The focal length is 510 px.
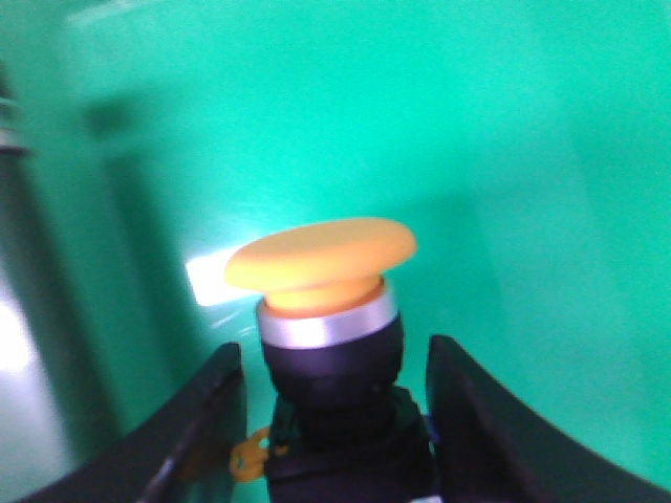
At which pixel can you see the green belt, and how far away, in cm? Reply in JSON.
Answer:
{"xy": [503, 157], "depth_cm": 19.2}

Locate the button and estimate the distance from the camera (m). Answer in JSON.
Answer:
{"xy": [320, 257], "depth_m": 0.092}

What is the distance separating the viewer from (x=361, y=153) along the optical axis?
0.190m

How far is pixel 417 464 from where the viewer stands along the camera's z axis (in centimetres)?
8.2

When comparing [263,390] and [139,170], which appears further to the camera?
[139,170]

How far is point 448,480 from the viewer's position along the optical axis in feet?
0.211

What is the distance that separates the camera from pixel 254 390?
9.0 cm

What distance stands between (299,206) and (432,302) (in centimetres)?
6.0

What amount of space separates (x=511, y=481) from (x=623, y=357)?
0.153m

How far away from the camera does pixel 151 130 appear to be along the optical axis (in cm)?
18.7

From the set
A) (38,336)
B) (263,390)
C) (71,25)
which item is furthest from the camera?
(71,25)

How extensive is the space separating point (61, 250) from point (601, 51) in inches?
7.59

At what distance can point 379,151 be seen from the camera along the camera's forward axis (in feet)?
0.624

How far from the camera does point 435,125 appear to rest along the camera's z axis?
0.625 ft

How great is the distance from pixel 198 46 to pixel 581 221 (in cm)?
15.4

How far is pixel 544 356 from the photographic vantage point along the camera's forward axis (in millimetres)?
192

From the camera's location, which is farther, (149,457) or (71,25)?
(71,25)

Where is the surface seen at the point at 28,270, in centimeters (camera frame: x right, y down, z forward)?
(-7.3, 0.8, 12.5)

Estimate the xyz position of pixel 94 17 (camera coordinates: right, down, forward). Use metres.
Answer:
(-0.084, -0.078, 0.184)
